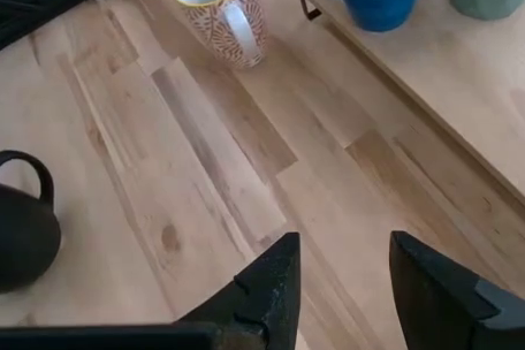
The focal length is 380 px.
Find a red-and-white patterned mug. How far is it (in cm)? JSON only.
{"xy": [220, 0], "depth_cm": 35.4}
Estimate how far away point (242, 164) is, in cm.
40.1
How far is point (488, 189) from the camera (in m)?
0.34
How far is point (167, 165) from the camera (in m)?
0.42
